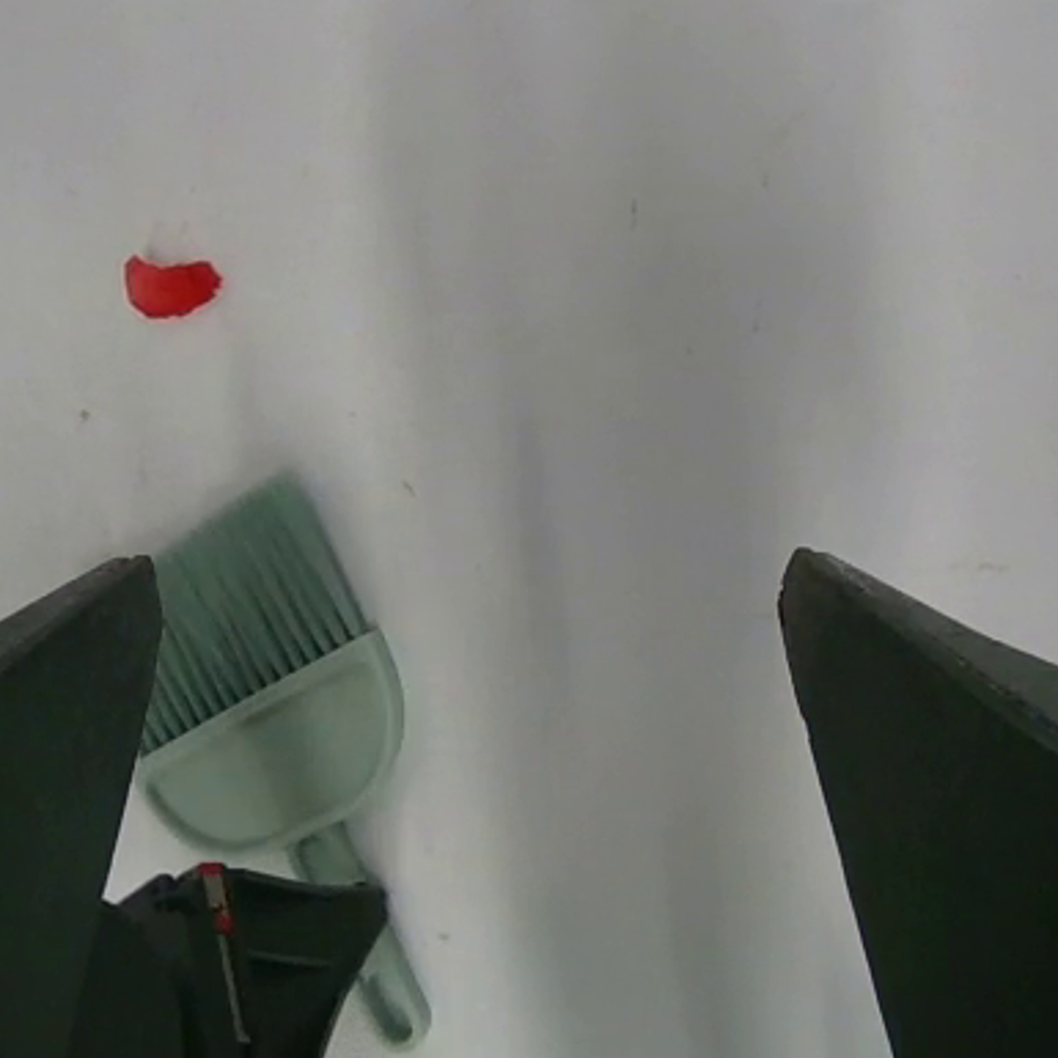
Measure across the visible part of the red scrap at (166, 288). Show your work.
Actual size ≈ 3.2 cm
Endpoints: (129, 286), (216, 293)
Apparent size = √((216 - 129)² + (293 - 286)²) = 87 px
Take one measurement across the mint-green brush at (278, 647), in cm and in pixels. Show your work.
Actual size ≈ 13.5 cm
Endpoints: (262, 848), (292, 478)
Apparent size = √((292 - 262)² + (848 - 478)²) = 371 px
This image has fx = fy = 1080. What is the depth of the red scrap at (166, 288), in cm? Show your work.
Distance from the camera = focal length × actual size / apparent size = 1080 × 3.2 / 87 = 39.7 cm
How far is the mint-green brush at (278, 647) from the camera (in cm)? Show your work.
Distance from the camera = focal length × actual size / apparent size = 1080 × 13.5 / 371 = 39.3 cm
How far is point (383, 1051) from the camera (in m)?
0.38
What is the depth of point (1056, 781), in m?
0.08
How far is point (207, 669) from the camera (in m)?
0.39
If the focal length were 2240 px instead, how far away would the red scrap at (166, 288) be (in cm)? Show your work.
Distance from the camera = focal length × actual size / apparent size = 2240 × 3.2 / 87 = 82.4 cm
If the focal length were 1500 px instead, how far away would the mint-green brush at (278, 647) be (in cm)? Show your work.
Distance from the camera = focal length × actual size / apparent size = 1500 × 13.5 / 371 = 54.6 cm
